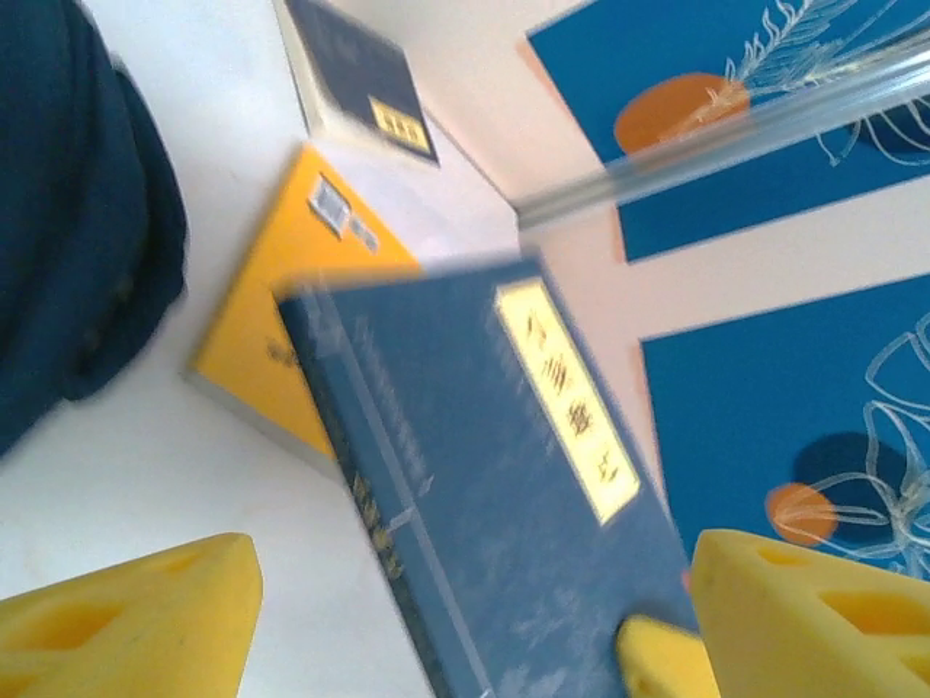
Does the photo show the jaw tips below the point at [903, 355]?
Yes.
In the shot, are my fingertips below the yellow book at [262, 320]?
Yes.
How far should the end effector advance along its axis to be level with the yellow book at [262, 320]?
About 25 centimeters, forward only.
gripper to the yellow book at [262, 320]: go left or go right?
Looks like left.
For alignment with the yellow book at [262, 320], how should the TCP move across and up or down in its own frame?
The gripper should go 13 centimeters to the left and 6 centimeters down.
